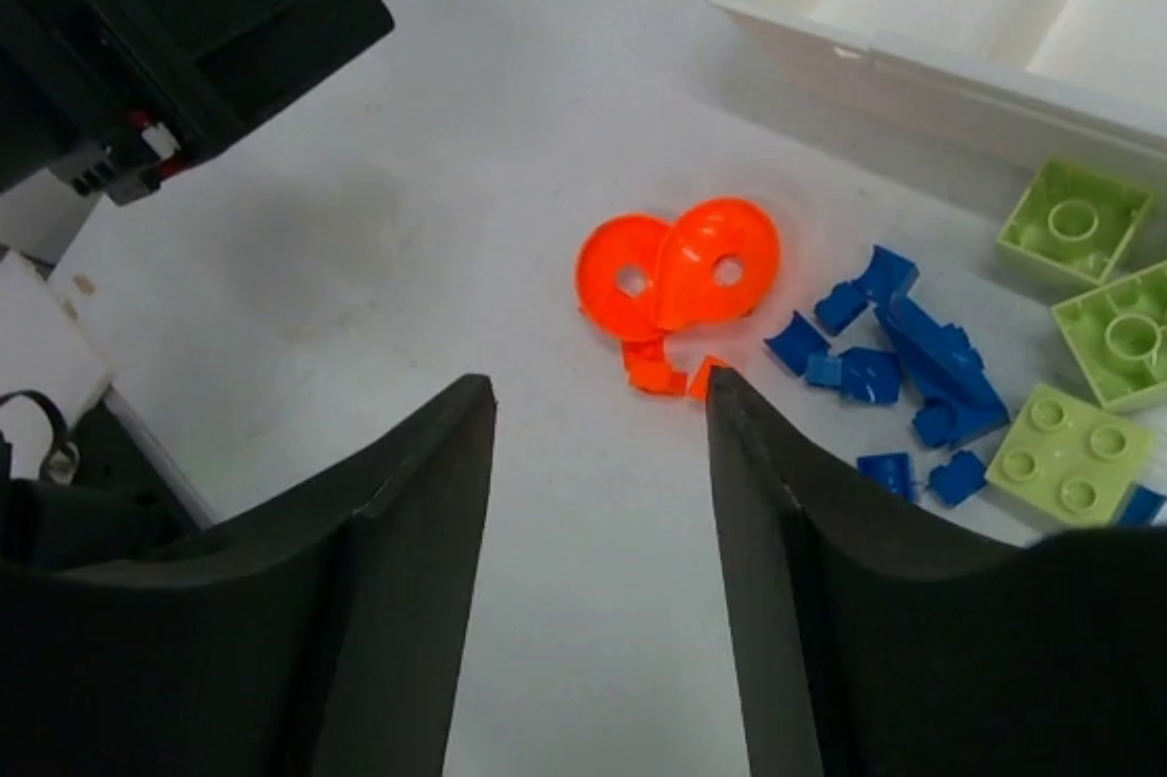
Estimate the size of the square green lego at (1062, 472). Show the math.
Actual span ~ 3.1 cm
Edge pixels: (1043, 511), (1096, 407)
Span in the image = sqrt((1096 - 1043)**2 + (511 - 407)**2) = 117 px
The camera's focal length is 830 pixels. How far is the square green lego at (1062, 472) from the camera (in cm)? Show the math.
Depth = focal length * actual span / span in the image = 830 * 3.1 / 117 = 22.0 cm
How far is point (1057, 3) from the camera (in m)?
0.274
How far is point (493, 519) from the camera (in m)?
0.321
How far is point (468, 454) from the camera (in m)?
0.121
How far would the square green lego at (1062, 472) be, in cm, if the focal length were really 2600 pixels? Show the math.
Depth = focal length * actual span / span in the image = 2600 * 3.1 / 117 = 68.9 cm
